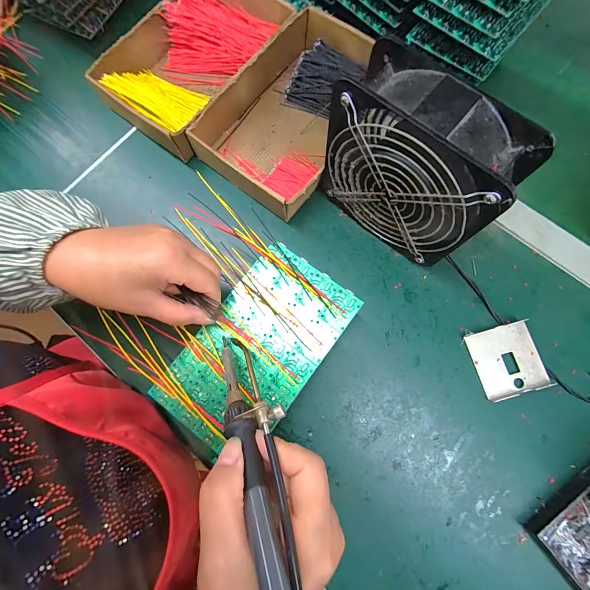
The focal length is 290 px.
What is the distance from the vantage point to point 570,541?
0.876 ft

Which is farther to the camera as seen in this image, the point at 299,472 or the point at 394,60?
the point at 394,60

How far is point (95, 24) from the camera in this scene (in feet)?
1.333

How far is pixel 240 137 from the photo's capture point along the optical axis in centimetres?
37.2

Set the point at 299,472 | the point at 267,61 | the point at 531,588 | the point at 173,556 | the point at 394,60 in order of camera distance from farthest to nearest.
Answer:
the point at 267,61 → the point at 531,588 → the point at 394,60 → the point at 173,556 → the point at 299,472

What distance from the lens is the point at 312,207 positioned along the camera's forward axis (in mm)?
352

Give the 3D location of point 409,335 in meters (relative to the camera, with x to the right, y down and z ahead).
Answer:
(0.123, 0.043, 0.315)

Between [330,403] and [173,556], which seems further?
[330,403]

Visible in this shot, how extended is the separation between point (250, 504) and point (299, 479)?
28mm

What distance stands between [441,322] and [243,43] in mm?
424

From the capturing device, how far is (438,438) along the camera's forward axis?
293 mm

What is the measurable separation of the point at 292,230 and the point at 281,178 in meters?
0.061

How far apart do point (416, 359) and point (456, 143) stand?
20.5 centimetres

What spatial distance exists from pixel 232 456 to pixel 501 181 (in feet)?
0.764

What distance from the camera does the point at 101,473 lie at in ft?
0.696

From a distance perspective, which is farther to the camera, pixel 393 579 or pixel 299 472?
pixel 393 579

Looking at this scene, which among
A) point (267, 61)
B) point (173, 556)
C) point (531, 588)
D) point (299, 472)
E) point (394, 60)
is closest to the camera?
point (299, 472)

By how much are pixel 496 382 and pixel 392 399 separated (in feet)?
0.354

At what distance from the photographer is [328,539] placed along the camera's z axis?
5.79 inches

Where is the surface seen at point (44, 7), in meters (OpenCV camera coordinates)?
(-0.323, -0.370, 0.379)

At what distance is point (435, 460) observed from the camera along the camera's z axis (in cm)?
28.9

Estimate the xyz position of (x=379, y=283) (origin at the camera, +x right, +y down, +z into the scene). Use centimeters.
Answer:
(9.4, -1.2, 32.9)

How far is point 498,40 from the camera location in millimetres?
308
